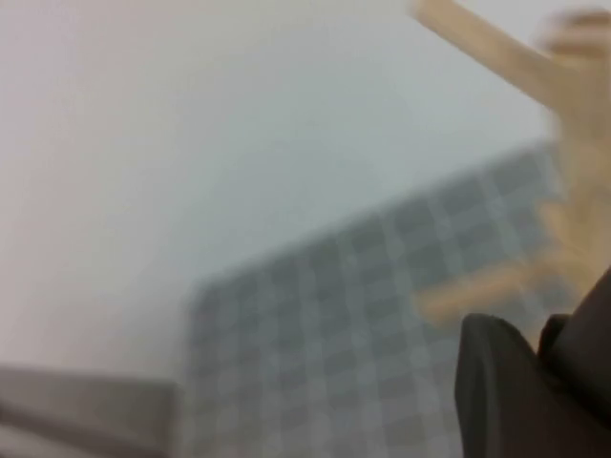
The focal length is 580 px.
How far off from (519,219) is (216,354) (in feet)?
1.060

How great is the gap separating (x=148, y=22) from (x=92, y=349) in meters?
0.431

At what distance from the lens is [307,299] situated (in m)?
0.577

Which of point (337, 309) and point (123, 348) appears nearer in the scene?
point (337, 309)

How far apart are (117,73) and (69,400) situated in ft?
1.356

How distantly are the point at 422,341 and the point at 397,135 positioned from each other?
0.608ft

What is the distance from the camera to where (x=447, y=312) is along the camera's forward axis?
491 mm

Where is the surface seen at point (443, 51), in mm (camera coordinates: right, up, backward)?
(116, 149, -468)

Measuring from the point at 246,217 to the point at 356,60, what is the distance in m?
0.195

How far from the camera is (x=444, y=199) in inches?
21.83

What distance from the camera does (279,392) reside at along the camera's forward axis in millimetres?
534

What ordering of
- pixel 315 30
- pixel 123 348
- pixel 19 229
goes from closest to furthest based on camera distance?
pixel 315 30 < pixel 19 229 < pixel 123 348

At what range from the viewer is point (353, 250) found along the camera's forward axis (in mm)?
580

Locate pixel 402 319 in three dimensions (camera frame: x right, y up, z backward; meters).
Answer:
(0.091, -0.073, -0.509)

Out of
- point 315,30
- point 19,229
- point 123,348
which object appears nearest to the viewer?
point 315,30

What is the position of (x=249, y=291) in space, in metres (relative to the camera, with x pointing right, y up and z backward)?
(-0.054, -0.059, -0.624)

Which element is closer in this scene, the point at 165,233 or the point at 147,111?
the point at 147,111

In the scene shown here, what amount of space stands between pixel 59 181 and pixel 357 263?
28.3 centimetres

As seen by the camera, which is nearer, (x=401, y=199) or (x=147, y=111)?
(x=147, y=111)

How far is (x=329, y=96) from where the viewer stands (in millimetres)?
485

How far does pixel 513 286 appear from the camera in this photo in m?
0.470

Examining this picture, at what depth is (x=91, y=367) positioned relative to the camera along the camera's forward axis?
73.0 cm

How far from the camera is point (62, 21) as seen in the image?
1.331ft
